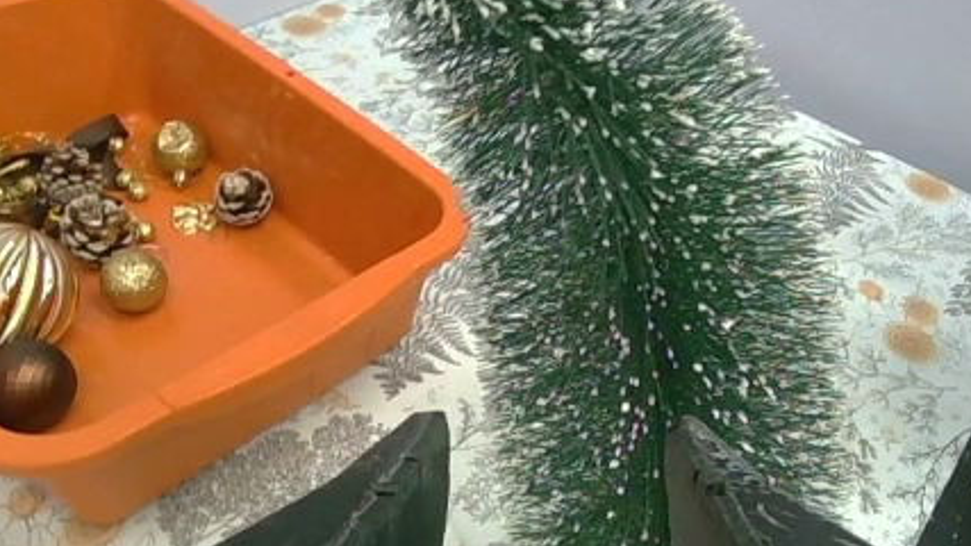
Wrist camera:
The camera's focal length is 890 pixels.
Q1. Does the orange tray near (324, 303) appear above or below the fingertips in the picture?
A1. above

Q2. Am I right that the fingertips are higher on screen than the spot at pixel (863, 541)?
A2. yes

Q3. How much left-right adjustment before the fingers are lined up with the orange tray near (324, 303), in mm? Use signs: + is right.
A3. -118

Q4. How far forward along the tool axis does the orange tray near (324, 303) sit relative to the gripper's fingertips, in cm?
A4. 20.7

